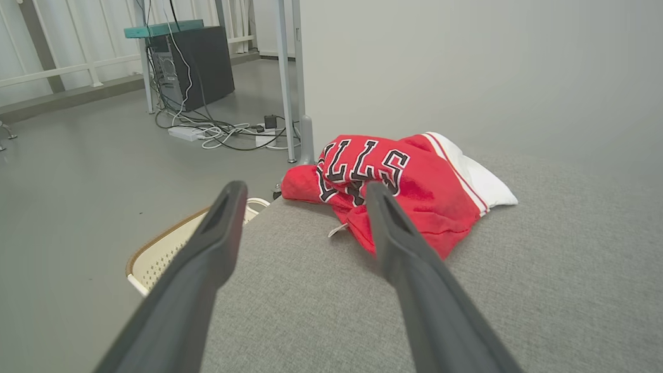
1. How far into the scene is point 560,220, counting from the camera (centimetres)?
31.1
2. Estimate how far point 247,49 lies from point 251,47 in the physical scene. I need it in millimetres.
68
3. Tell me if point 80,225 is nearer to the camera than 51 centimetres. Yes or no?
No
